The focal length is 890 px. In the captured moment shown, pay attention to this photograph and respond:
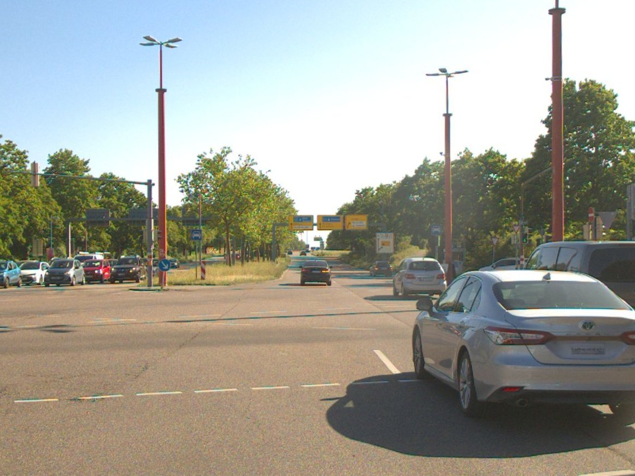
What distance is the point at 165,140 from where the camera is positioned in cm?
4789

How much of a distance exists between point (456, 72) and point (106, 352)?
145 ft

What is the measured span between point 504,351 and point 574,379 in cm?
66

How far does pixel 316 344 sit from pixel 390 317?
783 cm

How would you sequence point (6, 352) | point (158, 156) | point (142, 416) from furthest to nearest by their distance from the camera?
point (158, 156)
point (6, 352)
point (142, 416)

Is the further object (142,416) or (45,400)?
(45,400)

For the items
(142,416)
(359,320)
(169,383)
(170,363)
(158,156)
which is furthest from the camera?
(158,156)

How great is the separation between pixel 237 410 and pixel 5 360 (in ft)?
18.1

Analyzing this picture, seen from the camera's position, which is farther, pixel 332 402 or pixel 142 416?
pixel 332 402

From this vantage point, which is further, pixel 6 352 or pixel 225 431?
pixel 6 352

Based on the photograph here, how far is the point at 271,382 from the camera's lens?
11.4 metres

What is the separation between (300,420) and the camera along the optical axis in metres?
8.76

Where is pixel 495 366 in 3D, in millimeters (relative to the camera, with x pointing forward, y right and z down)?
(8273, 1650, 1141)

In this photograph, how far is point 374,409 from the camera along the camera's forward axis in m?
9.48

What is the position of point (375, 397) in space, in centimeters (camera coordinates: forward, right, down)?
(1024, 67, 175)

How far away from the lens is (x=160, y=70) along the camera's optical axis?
1883 inches

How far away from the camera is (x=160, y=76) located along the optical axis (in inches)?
1882

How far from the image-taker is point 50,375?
11927 millimetres

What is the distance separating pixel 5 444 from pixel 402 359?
7.76 meters

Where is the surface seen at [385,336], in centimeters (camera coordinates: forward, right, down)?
(1831, 139, 194)

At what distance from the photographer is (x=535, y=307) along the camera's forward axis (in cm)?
825

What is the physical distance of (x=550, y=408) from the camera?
26.4 feet

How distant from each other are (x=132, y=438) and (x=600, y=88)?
64356mm
